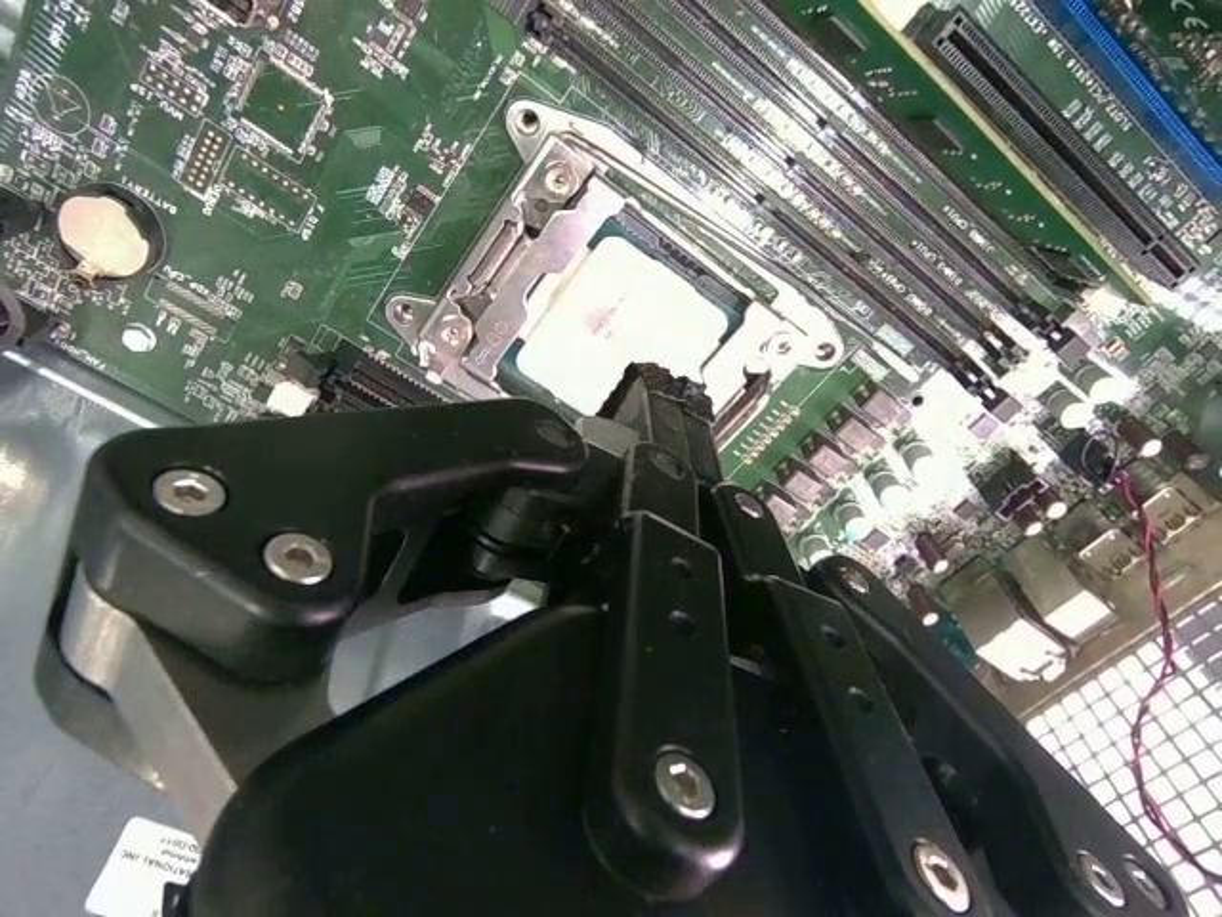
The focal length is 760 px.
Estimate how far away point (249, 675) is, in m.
0.068
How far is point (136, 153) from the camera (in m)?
0.171
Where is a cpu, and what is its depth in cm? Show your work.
Location: (608, 308)
Endpoints: (570, 403), (669, 268)
Size in the image = √((669 - 570)² + (403 - 268)²) = 167 px
True size ≈ 4.3 cm
Depth = focal length × true size / size in the image = 760 × 4.3 / 167 = 19.6 cm
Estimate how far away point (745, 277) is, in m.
0.187
